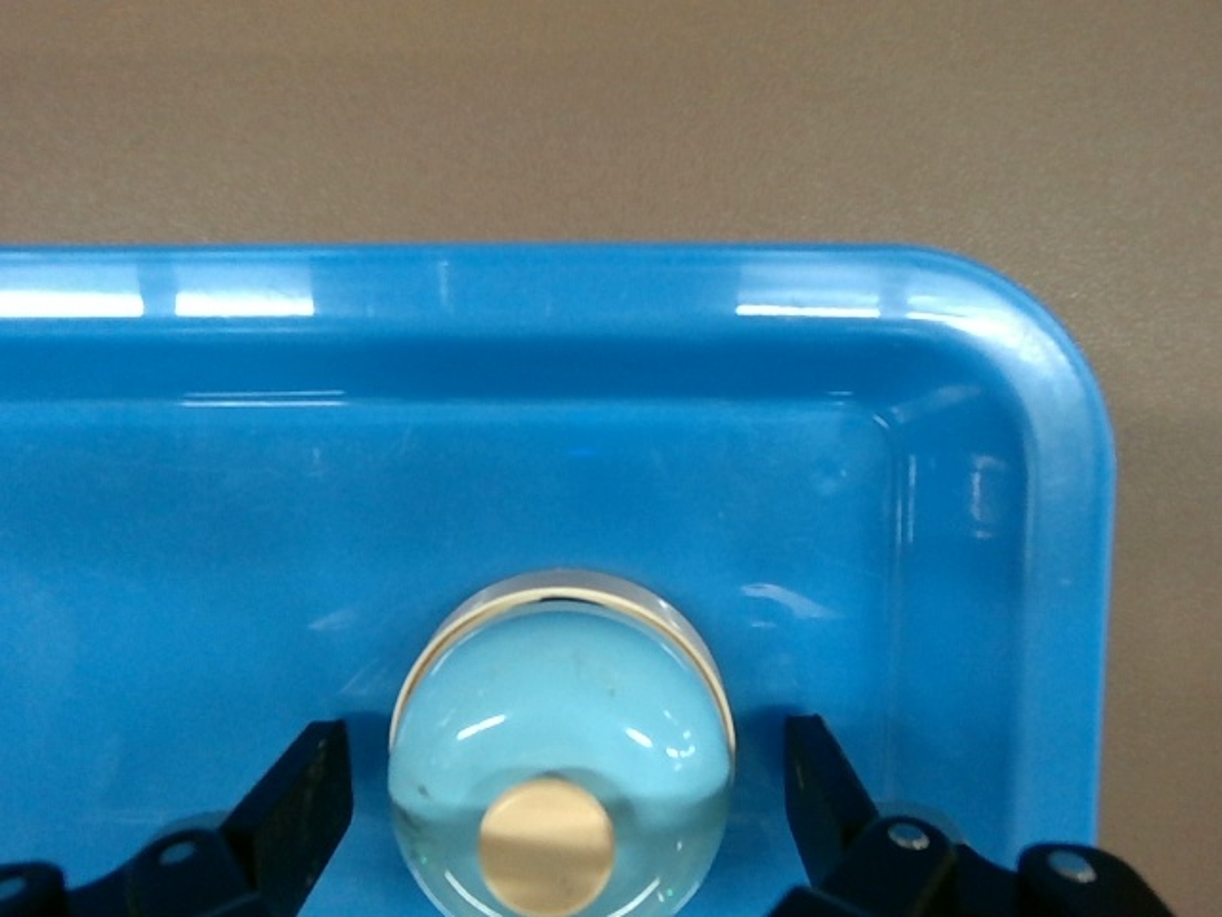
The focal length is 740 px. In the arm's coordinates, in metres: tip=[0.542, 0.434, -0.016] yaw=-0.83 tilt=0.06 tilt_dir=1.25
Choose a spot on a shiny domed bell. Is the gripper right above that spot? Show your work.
Shiny domed bell: pixel (564, 707)
Spot straight below the gripper: (566, 730)
Gap right in the picture ≈ 0.005 m
Gap up in the picture ≈ 0.026 m
Picture right, in the arm's axes = (cos(yaw), sin(yaw)) = (cos(-0.83), sin(-0.83)) = (0.675, -0.738)
Picture up, in the arm's axes = (-sin(yaw), cos(yaw)) = (0.738, 0.675)
Move = gap right · picture right + gap up · picture up = 0.005 · (0.675, -0.738) + 0.026 · (0.738, 0.675) = (0.023, 0.014) m
New position = tip + move = (0.542, 0.434) + (0.023, 0.014) = (0.565, 0.448) m
Length of the move = √(0.023² + 0.014²) = 0.027 m
Lined up (within 0.02 m)? 0.027 ≥ 0.02, so no
